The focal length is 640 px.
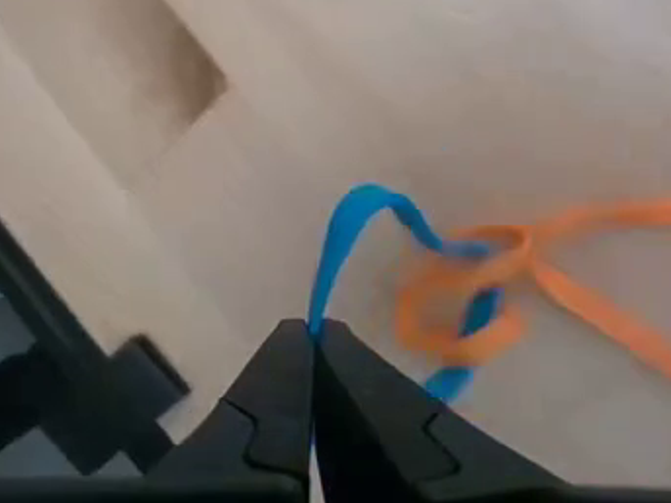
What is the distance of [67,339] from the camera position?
0.660 feet

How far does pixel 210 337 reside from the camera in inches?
7.43

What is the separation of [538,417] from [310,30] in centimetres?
11.5

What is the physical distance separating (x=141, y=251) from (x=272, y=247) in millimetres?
42

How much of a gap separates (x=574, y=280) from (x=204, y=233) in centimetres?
9.8

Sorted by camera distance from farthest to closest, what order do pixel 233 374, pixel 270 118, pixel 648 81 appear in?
pixel 233 374 → pixel 270 118 → pixel 648 81

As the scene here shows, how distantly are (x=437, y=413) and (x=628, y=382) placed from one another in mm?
108

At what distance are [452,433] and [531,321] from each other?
102 mm

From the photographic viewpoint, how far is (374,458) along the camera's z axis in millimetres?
72

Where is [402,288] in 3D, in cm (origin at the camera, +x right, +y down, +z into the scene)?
(1.7, 1.0, 17.1)

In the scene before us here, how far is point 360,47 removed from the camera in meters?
0.157

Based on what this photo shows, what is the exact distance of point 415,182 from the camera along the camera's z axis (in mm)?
163

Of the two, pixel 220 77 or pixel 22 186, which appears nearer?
pixel 220 77

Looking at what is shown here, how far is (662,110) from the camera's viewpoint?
0.147m

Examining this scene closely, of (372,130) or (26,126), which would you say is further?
(26,126)

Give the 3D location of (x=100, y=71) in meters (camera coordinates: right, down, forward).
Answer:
(-0.068, -0.052, 0.175)

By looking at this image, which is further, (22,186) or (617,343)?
(22,186)

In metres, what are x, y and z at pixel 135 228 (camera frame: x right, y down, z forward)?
(-0.060, -0.007, 0.185)

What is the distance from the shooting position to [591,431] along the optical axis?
16.9 centimetres

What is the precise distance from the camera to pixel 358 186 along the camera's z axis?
166mm

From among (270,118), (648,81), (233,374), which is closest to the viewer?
(648,81)

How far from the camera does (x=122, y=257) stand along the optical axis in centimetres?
18.9
